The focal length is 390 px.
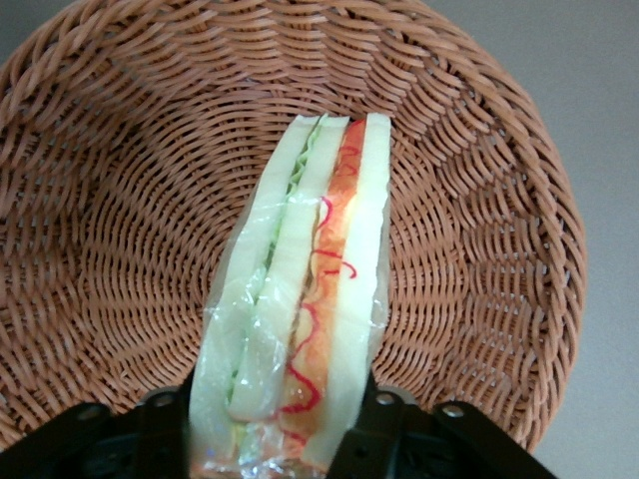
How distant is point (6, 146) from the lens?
16.6 centimetres

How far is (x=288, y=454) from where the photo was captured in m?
0.11

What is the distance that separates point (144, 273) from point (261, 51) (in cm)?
13.4

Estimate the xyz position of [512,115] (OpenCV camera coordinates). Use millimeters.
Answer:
(76, -52, 154)

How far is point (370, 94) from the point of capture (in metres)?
0.19

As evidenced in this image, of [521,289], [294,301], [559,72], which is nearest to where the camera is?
[294,301]

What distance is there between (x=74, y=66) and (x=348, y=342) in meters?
0.16

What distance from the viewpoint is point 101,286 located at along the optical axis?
0.713 ft

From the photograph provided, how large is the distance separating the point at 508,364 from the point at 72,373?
0.23 metres

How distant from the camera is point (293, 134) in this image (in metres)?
0.17

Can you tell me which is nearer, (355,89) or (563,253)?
(563,253)

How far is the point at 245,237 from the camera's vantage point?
131 mm

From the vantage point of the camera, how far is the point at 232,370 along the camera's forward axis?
11.0cm

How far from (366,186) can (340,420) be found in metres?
0.08

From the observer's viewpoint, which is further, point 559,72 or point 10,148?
point 559,72

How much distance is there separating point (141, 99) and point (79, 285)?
0.11m

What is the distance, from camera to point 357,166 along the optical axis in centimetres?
15.2

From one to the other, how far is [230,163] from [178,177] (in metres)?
0.03

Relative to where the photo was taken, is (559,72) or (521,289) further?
(559,72)

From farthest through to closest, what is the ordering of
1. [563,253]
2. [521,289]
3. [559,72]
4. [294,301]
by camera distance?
[559,72]
[521,289]
[563,253]
[294,301]

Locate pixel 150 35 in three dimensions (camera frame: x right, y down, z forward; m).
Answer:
(-0.072, -0.087, 0.160)

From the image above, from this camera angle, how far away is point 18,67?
0.16 m

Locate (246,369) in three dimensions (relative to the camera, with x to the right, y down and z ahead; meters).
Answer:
(-0.022, 0.035, 0.109)
